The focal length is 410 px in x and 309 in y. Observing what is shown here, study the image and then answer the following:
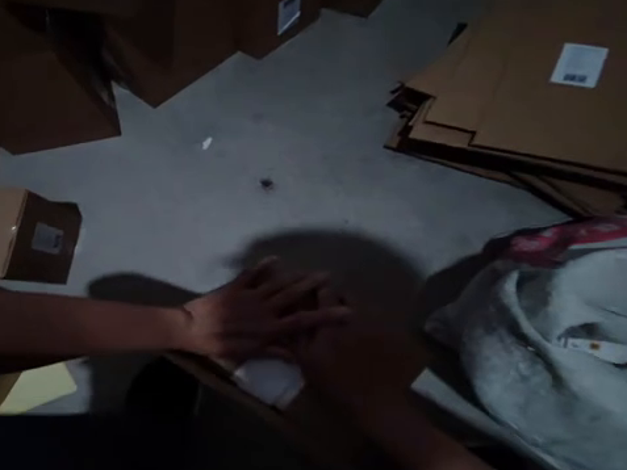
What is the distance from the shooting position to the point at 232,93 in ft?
2.424

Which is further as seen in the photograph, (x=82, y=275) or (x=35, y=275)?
(x=82, y=275)

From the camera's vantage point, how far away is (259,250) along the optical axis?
2.124ft

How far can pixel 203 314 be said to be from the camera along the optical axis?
1.352 ft

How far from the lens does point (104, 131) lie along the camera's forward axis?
0.656m

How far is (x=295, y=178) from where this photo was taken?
2.281 feet

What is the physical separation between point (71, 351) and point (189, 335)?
0.425ft

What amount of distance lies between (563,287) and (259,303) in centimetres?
25.3

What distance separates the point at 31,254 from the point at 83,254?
0.132m

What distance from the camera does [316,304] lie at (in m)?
0.436

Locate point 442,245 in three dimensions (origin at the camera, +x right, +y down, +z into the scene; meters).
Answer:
(0.180, 0.020, 0.689)

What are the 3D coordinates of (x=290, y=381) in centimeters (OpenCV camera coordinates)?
(-2.7, 20.1, 43.1)

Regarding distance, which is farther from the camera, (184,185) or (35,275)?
(184,185)

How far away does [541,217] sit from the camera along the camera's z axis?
2.369ft

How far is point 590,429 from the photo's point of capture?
1.271ft

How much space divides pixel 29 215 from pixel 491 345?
554mm

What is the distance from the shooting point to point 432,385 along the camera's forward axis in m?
0.630

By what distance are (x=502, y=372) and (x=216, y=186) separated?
499mm

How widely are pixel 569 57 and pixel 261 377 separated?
66.0 cm

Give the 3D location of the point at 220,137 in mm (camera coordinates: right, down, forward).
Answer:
(-166, -227, 703)
